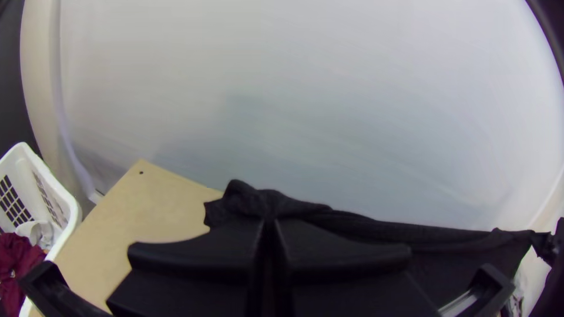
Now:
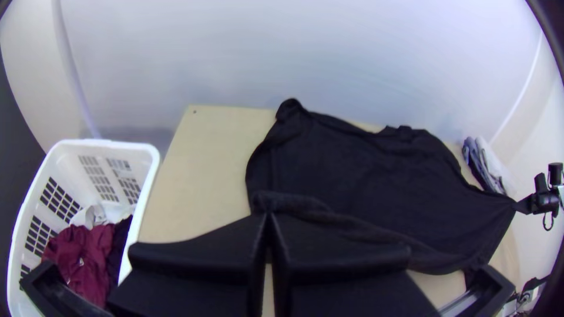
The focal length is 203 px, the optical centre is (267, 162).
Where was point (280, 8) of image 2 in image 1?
[307, 24]
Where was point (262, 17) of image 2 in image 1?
[271, 36]
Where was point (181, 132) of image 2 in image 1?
[107, 202]
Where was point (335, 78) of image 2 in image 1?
[376, 170]
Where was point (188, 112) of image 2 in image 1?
[134, 171]
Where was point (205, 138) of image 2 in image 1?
[129, 228]
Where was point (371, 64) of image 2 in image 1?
[435, 154]
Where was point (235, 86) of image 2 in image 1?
[213, 147]
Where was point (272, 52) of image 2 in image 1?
[279, 105]
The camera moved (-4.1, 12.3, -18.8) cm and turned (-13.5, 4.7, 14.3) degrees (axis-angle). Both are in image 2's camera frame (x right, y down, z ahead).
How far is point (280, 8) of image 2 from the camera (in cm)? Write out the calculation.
In image 1: (307, 24)
Lens distortion: too large to triangulate
Depth by eye ≈ 33.5 cm
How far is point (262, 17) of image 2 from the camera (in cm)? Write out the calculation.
In image 1: (271, 36)
Lens distortion: too large to triangulate
Depth by eye ≈ 35.1 cm
